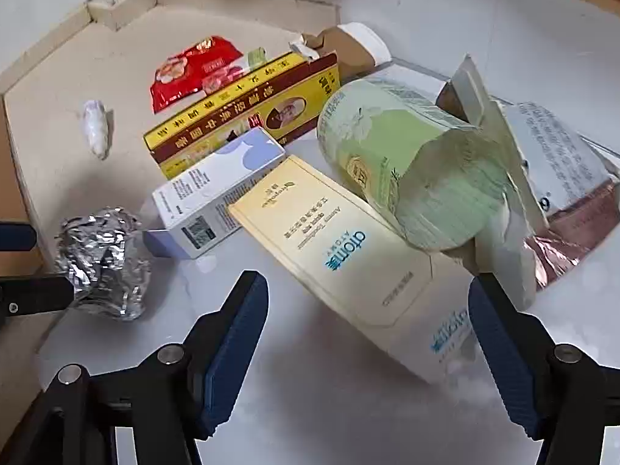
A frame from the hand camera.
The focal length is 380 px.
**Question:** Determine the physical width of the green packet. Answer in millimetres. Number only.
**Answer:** 54

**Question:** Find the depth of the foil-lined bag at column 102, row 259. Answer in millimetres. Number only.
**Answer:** 168

